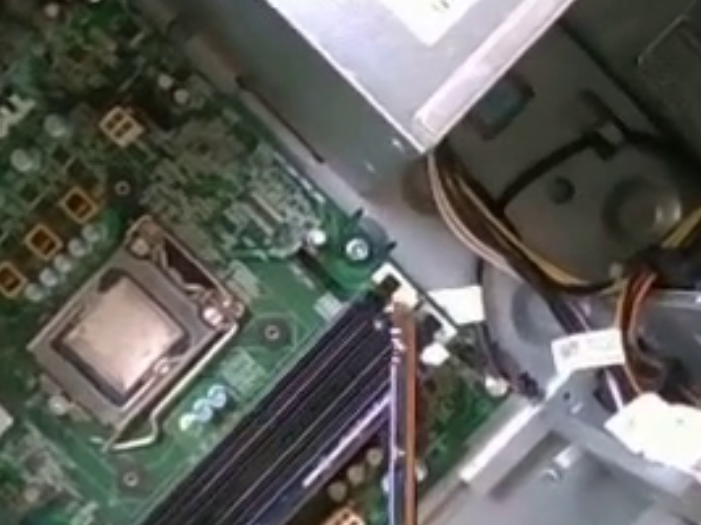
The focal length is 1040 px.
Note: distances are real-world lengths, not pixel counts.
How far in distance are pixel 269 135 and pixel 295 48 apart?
131mm

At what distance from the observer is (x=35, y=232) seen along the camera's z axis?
366mm

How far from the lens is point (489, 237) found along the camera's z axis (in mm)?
386

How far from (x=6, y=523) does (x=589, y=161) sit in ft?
0.82

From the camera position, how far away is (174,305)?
1.219 ft

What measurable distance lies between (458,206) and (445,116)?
0.459 ft

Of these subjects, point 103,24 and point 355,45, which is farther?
point 103,24

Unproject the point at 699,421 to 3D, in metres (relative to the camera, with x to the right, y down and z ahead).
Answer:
(0.093, 0.043, 0.277)

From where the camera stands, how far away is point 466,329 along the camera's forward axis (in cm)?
38.8

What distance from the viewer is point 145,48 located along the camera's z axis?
377 millimetres

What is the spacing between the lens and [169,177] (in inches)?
14.85

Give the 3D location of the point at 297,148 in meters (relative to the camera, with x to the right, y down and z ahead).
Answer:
(-0.020, -0.041, 0.387)

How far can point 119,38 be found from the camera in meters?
0.38

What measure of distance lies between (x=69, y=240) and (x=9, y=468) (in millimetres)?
87

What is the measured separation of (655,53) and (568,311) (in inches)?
6.07

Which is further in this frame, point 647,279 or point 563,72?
point 563,72

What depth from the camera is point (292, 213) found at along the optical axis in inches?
14.99

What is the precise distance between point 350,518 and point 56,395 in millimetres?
116

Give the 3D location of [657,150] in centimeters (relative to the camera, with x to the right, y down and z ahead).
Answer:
(11.6, -4.2, 40.1)

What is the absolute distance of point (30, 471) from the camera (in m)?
0.37

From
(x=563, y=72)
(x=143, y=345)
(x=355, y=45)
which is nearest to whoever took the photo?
(x=355, y=45)

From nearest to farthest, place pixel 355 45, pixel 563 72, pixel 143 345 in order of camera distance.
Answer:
pixel 355 45, pixel 143 345, pixel 563 72
